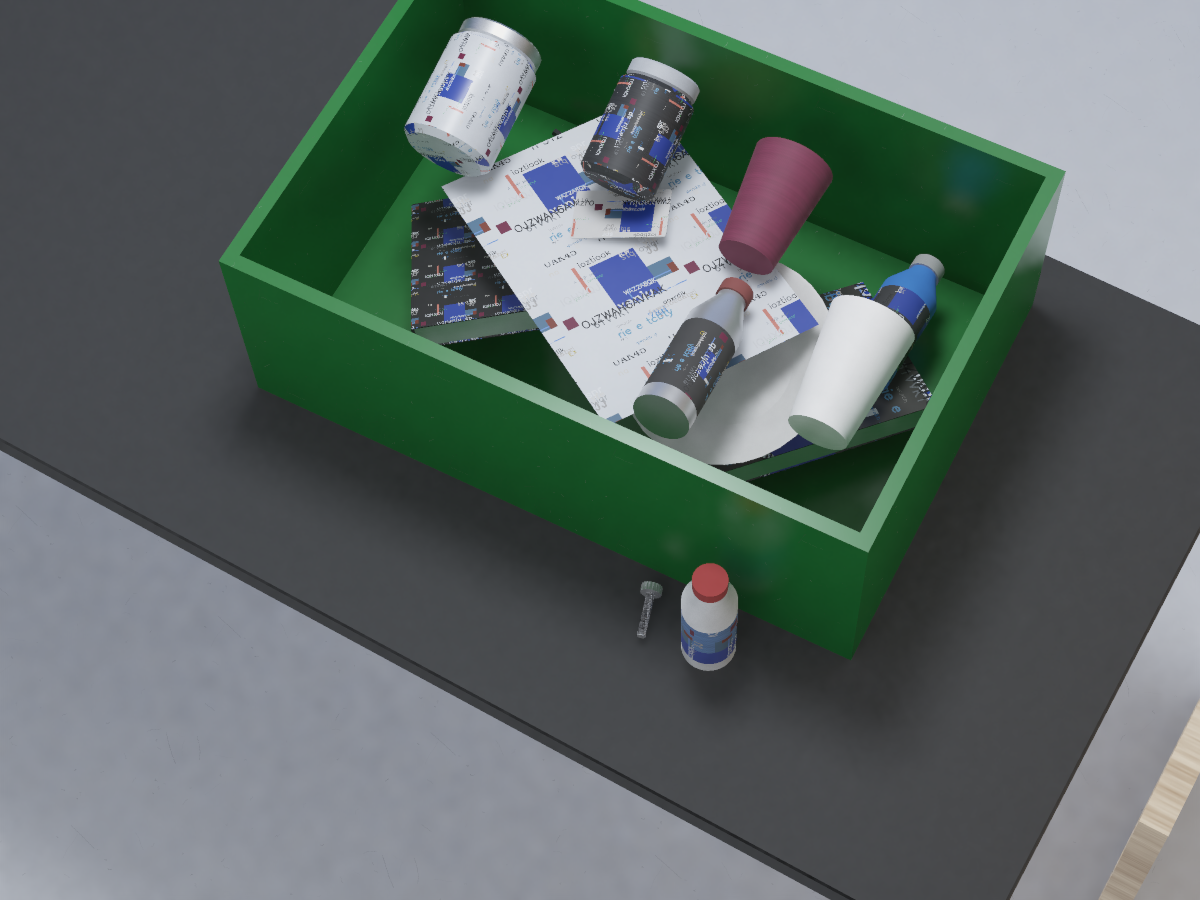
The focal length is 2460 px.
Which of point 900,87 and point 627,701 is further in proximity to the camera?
point 900,87

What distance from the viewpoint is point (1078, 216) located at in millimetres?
3150

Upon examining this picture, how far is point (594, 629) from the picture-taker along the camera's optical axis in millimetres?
2147

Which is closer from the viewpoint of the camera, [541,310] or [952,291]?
[541,310]

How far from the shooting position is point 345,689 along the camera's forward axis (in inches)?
113.35

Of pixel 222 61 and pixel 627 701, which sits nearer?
pixel 627 701

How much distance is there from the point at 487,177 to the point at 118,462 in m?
0.424

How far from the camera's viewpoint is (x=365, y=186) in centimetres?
227.1

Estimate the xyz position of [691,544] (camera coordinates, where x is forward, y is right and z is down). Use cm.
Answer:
(208.6, 7.8, 8.0)

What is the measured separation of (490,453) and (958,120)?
1.302m

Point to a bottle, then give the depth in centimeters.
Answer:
(694, 362), 202.3 centimeters

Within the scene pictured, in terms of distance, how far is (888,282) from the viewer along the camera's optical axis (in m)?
2.197

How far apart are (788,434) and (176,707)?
1062 mm

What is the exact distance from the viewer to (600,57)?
226.9cm

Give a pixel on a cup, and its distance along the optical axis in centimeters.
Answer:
[848, 370], 203.4 centimeters

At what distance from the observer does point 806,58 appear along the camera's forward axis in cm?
327.6

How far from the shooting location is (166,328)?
2.301 metres

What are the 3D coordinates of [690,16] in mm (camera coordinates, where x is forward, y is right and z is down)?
(3314, 122, -583)

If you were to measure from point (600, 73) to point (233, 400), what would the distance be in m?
0.456
